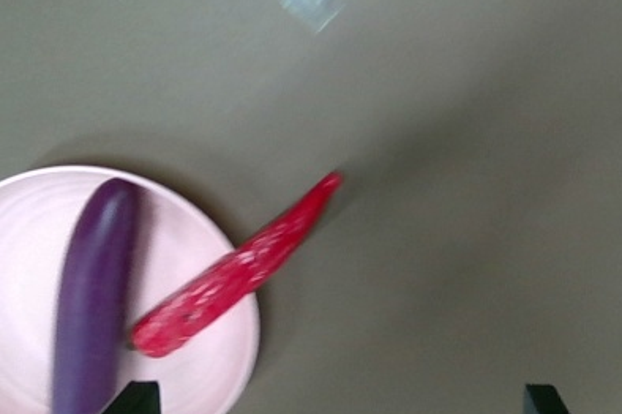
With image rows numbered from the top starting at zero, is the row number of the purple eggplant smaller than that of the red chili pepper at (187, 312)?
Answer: yes
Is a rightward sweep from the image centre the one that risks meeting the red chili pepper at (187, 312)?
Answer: no
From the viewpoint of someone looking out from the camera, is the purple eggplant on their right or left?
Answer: left
